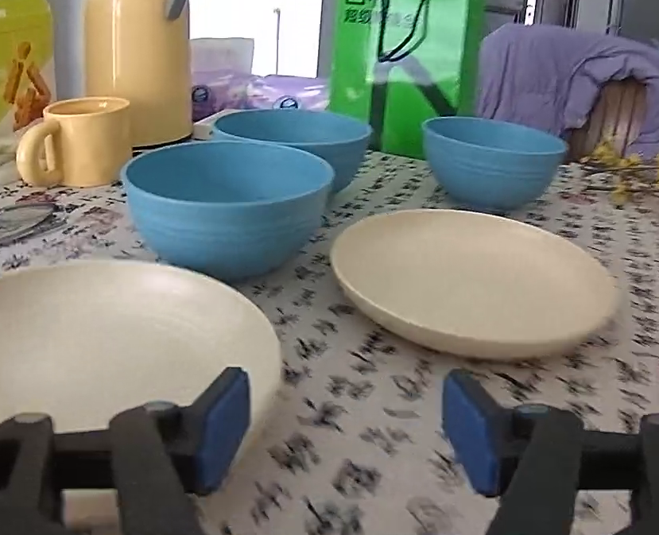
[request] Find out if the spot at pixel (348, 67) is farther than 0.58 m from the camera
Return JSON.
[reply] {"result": true}
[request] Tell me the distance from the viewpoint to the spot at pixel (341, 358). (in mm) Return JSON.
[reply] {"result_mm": 339}
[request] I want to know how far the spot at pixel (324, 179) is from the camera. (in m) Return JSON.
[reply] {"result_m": 0.424}
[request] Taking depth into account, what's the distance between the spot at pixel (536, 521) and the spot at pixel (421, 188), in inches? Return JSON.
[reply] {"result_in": 22.7}
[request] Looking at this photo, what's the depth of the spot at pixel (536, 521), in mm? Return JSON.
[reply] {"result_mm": 63}
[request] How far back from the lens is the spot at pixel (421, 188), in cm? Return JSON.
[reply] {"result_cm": 62.3}
